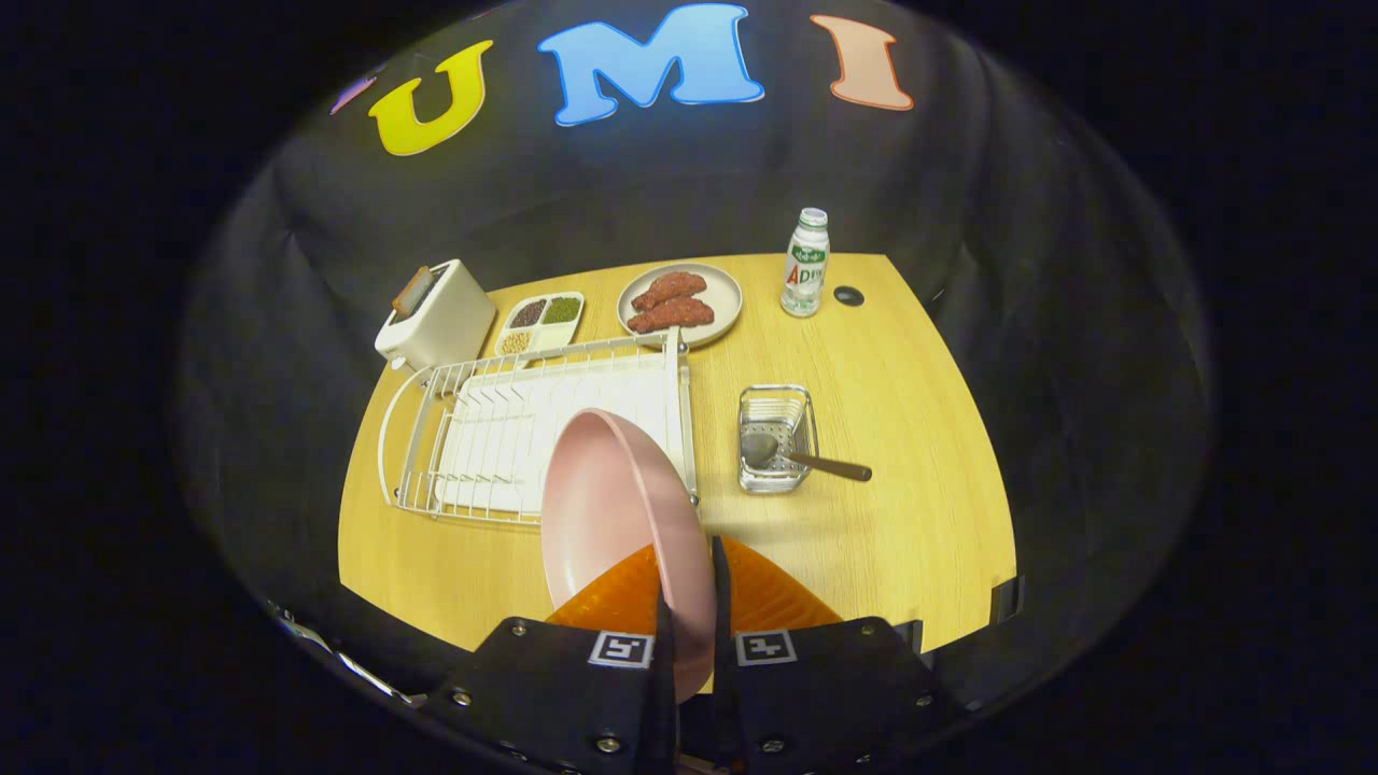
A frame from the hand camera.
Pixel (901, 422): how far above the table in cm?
0.0 centimeters
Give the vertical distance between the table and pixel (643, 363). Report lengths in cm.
1.8 centimeters
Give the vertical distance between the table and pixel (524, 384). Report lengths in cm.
1.8 centimeters
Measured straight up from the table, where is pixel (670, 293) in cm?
3.3 centimeters
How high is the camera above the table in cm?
38.8 centimeters
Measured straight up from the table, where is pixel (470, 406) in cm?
1.8 centimeters
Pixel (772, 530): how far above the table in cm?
0.0 centimeters
